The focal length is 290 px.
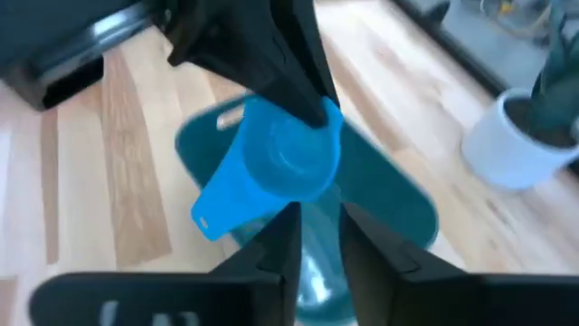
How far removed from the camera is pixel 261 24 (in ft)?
0.409

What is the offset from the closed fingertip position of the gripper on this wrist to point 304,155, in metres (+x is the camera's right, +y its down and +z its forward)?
(-0.005, -0.024, 0.051)

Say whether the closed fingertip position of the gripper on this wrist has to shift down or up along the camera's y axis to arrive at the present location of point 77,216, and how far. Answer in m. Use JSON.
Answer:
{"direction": "down", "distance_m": 0.031}

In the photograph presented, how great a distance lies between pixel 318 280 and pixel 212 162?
0.156m

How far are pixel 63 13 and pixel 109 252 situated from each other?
0.243 metres

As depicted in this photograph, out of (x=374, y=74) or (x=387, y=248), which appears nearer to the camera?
(x=387, y=248)

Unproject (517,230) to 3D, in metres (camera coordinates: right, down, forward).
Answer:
(0.254, 0.074, 0.329)

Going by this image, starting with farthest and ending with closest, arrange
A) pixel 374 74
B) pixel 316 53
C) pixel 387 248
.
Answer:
pixel 374 74 > pixel 316 53 > pixel 387 248

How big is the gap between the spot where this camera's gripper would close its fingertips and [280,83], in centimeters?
6.5

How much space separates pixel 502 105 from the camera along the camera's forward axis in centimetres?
33.3

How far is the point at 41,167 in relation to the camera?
30.2 centimetres

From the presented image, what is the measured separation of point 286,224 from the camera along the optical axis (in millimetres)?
85

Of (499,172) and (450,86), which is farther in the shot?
(450,86)

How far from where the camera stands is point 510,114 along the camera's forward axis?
339mm

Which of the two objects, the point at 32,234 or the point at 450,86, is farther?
the point at 450,86

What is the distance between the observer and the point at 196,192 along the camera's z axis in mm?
307

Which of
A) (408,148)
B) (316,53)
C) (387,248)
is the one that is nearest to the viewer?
(387,248)

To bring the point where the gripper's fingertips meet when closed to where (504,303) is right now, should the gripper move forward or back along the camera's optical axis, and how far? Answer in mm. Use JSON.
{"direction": "back", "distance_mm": 74}

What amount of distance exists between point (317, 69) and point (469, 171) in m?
0.312

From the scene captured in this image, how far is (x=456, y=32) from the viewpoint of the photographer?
53.7 centimetres

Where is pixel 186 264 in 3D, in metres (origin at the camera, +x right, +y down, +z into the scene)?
(-0.097, 0.090, 0.265)

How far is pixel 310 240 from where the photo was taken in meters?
0.289

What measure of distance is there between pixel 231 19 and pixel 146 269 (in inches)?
9.13

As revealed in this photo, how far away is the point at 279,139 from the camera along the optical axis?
163 millimetres

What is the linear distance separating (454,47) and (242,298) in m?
0.588

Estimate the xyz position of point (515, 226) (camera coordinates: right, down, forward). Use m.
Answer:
(0.252, 0.070, 0.331)

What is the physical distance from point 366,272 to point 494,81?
1.659 ft
